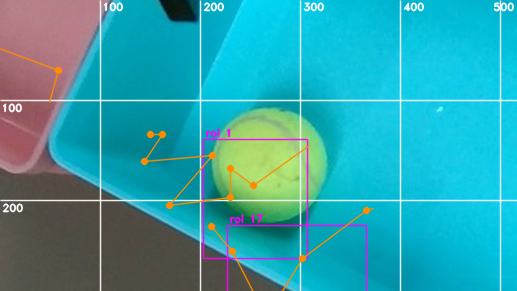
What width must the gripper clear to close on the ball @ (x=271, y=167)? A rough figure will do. 0.06 m
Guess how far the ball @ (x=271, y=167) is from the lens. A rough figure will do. 0.32 m
